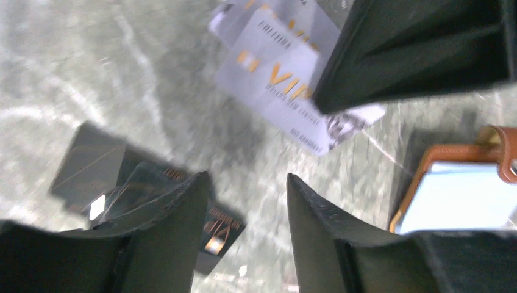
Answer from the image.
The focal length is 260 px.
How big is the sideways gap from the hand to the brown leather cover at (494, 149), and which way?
168 millimeters right
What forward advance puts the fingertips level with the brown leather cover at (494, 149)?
33 millimeters
